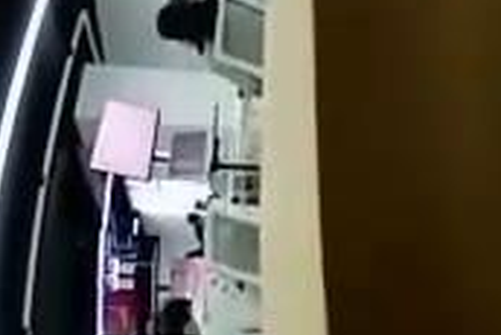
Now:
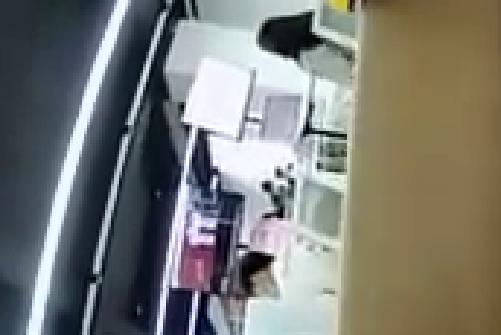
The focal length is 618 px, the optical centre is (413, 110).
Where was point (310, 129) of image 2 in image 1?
[218, 164]
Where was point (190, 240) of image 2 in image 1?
[112, 286]
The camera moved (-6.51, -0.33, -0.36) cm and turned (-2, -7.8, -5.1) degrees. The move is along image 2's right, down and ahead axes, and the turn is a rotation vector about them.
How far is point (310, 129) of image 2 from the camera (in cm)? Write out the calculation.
Match in image 1: (218, 164)
Lens distortion: too large to triangulate
Depth ~ 362.6 cm
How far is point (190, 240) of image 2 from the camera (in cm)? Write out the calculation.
Match in image 1: (112, 286)
Lens distortion: too large to triangulate
Depth ~ 335.8 cm
